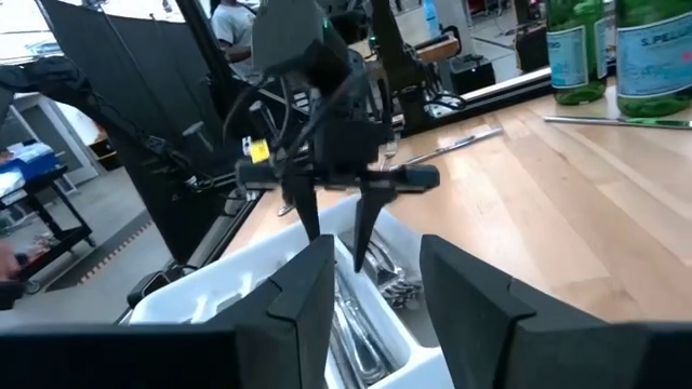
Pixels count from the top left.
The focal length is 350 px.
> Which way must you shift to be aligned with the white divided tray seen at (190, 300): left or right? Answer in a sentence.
In the photo, the white divided tray seen at (190, 300) is found to the left of the gripper.
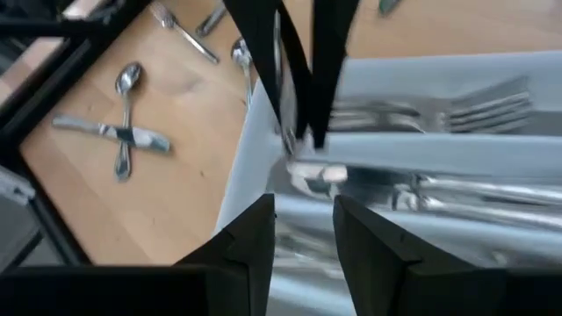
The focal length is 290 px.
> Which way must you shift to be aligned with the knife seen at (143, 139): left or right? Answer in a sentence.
In the photo, the knife seen at (143, 139) is found to the left of the gripper.
